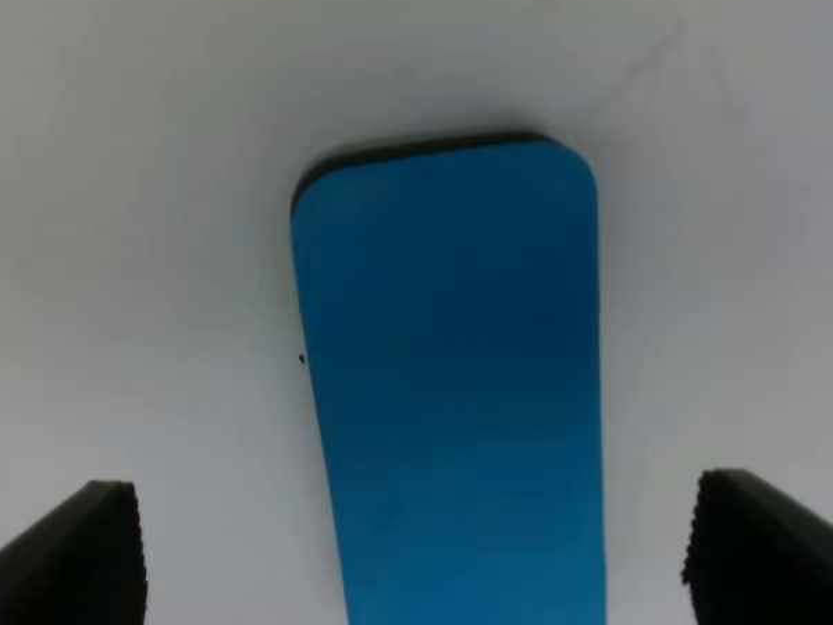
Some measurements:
- the blue block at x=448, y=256 vertical misalignment, end effector frame: 1.0 inches up
- the blue block side-to-side offset from the gripper axis: 0.2 inches to the right
- the blue block forward distance from tips along the gripper's axis: 1.2 inches
